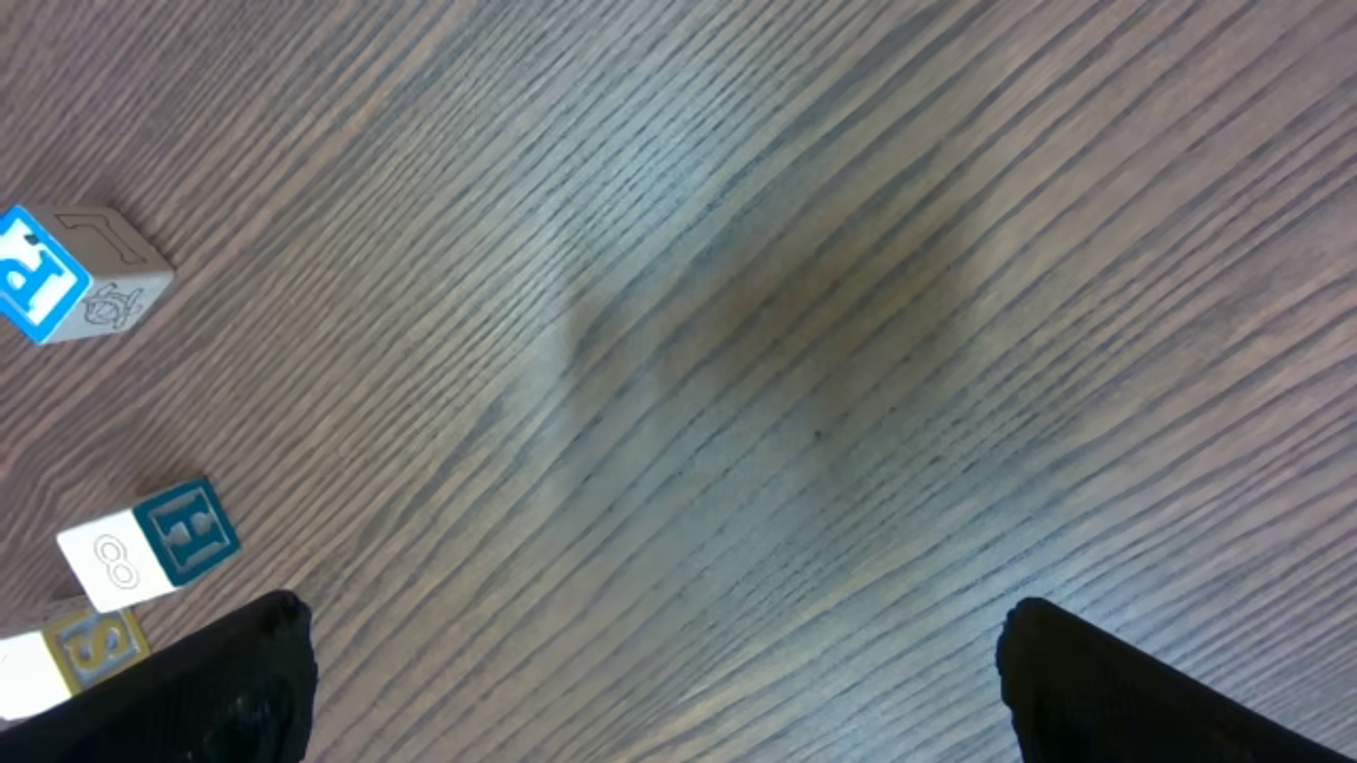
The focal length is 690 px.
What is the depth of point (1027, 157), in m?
0.191
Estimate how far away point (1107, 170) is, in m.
0.189
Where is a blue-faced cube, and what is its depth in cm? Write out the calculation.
Pixel: (87, 274)
Edge pixels: (86, 208), (86, 335)
Size in pixels = 335 - 208 = 127 px
True size ≈ 4.0 cm
Distance = focal length * true size / size in pixels = 690 * 4.0 / 127 = 21.7 cm
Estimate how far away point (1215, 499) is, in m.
0.204
